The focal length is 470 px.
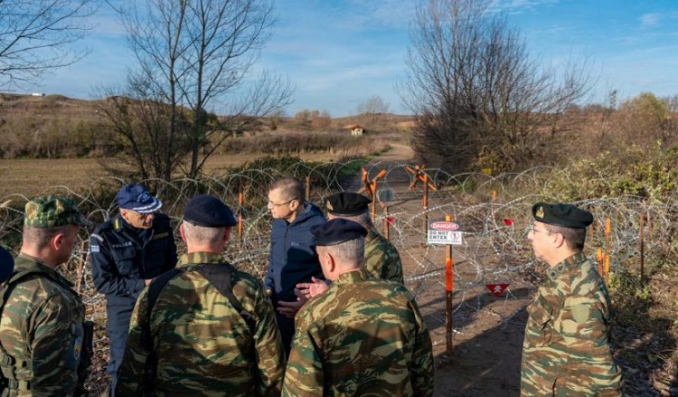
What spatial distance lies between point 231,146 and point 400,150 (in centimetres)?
1839

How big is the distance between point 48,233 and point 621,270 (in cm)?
728

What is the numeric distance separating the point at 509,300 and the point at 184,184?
723 centimetres

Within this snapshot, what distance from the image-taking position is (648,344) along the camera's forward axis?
5.09 meters

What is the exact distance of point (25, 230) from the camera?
2.05 m

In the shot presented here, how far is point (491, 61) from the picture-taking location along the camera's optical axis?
19.0 meters

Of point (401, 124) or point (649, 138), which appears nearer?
point (649, 138)

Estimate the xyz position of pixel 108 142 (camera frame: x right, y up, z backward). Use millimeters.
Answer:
(-6009, 1458, -12172)

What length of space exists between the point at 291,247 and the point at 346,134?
4621 centimetres

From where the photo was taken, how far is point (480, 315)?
606 centimetres

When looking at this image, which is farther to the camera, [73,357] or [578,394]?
[578,394]

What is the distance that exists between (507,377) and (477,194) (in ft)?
35.4

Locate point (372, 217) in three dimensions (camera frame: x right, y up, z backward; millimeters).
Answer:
(572, -321, -7898)

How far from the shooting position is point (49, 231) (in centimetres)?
207

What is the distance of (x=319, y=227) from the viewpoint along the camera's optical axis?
2014 mm

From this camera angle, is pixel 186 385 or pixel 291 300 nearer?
pixel 186 385

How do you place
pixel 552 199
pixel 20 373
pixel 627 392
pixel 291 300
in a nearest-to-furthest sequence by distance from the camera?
pixel 20 373 < pixel 291 300 < pixel 627 392 < pixel 552 199

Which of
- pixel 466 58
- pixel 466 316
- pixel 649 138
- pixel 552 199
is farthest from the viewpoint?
pixel 466 58

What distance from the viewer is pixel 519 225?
9922 millimetres

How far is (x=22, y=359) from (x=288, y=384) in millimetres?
1082

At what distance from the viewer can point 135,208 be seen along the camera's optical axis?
10.2 feet

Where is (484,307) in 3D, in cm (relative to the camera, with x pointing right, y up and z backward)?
(198, -147, -634)

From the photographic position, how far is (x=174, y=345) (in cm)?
199
